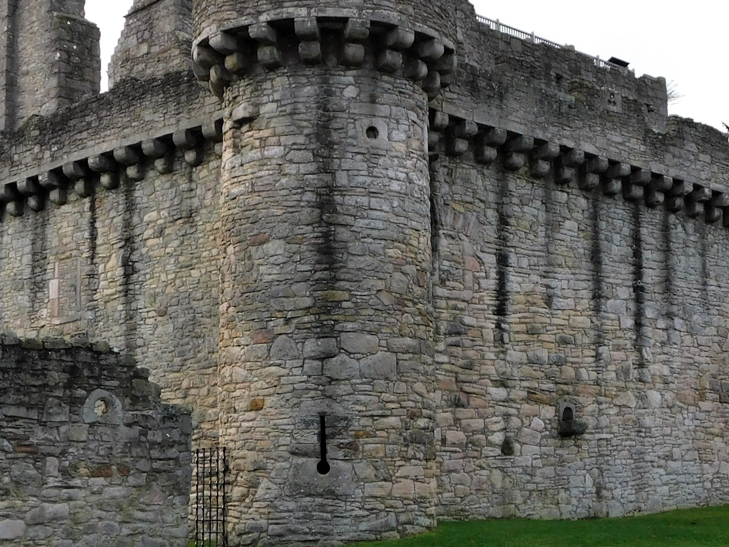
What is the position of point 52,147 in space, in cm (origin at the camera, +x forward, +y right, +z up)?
(2279, -549, 222)

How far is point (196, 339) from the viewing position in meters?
19.8

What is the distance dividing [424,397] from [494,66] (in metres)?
6.71

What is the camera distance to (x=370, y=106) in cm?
1774

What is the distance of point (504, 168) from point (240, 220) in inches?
203

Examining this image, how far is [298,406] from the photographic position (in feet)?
54.2

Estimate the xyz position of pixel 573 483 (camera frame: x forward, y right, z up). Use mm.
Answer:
(21049, 3457, -3472)

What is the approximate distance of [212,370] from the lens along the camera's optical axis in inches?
761

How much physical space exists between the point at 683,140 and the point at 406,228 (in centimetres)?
853

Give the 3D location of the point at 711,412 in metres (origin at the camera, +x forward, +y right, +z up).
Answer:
(24.02, 6.54, -2.61)

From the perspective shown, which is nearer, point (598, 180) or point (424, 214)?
point (424, 214)

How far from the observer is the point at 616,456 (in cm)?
2187

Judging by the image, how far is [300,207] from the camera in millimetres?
17217

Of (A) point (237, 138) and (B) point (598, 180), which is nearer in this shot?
(A) point (237, 138)

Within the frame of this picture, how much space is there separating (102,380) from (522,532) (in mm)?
6199

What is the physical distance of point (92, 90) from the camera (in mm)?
27605

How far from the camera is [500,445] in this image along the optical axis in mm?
19936

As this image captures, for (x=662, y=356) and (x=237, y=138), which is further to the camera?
(x=662, y=356)

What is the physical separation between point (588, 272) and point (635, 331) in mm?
1552

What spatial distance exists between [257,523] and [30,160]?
9832 millimetres

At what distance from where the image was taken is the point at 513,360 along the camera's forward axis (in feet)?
67.1
